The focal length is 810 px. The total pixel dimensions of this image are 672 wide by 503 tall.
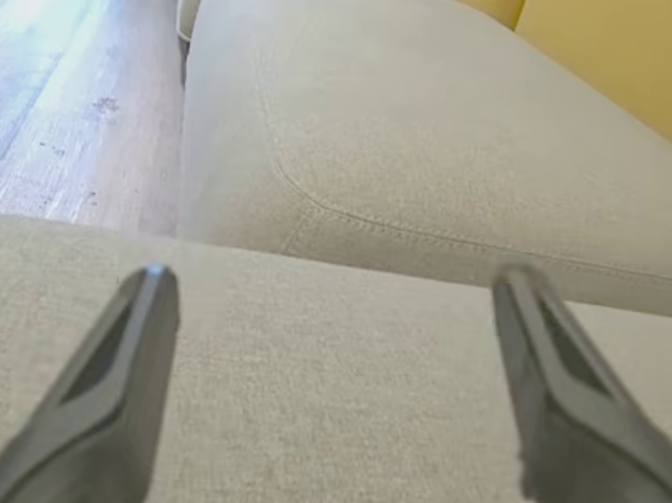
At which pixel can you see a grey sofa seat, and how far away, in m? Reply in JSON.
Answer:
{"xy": [430, 144], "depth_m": 0.652}

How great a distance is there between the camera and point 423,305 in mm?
386

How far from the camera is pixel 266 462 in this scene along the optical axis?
0.244 m

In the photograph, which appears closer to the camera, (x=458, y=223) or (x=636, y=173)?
(x=458, y=223)

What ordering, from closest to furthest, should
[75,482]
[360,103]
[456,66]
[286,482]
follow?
[75,482] → [286,482] → [360,103] → [456,66]

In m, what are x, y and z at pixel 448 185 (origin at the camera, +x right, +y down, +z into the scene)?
(0.085, -0.050, 0.608)

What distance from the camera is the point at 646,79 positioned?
3.786 feet

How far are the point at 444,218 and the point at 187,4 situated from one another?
129.2 centimetres

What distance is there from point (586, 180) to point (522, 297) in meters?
0.620

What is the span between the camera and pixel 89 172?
124.8 cm

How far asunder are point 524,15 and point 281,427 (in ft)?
4.882

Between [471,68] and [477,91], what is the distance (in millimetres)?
119

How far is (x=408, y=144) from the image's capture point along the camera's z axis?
64.1 centimetres

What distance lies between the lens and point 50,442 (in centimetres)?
7.8

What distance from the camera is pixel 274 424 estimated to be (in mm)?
261

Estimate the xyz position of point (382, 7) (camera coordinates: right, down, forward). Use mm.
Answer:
(66, -348, 1139)

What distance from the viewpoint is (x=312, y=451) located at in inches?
10.02

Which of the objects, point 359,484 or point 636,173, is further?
point 636,173
